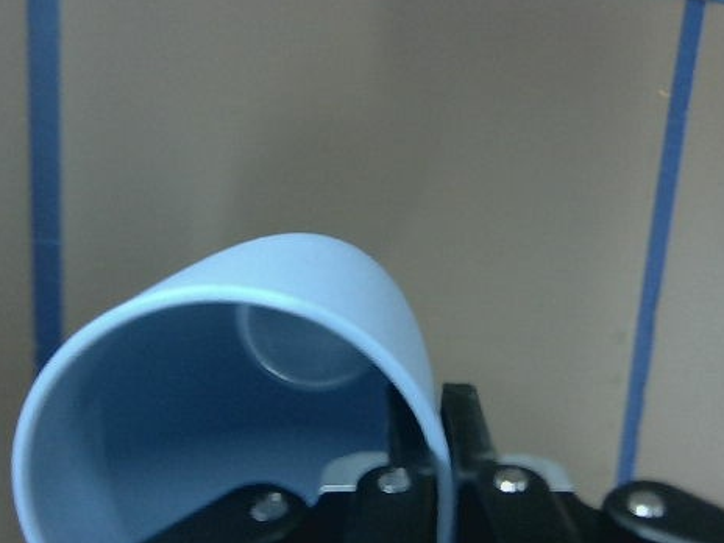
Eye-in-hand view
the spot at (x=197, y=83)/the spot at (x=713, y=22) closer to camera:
The spot at (x=197, y=83).
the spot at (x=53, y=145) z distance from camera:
25cm.
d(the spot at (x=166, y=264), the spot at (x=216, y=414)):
7cm.
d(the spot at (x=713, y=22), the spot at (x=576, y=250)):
11cm.
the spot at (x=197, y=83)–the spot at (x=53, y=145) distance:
5cm.
